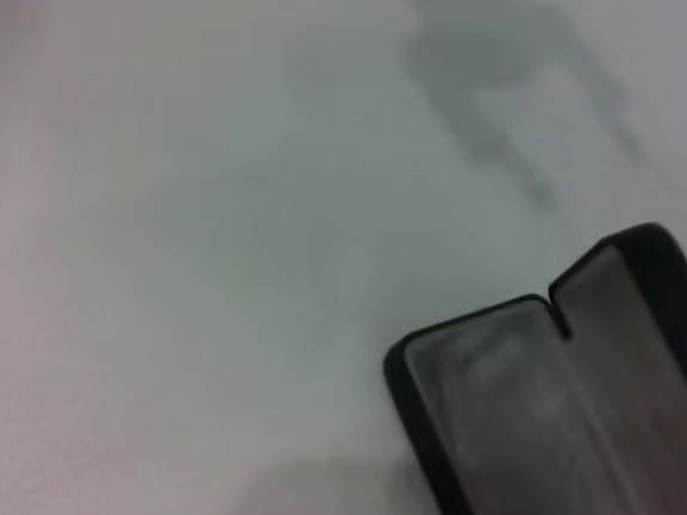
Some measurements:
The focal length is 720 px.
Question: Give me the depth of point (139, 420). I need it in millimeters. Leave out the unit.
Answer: 210

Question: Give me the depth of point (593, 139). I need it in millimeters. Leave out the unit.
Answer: 337

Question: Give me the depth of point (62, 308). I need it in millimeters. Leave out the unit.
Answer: 214

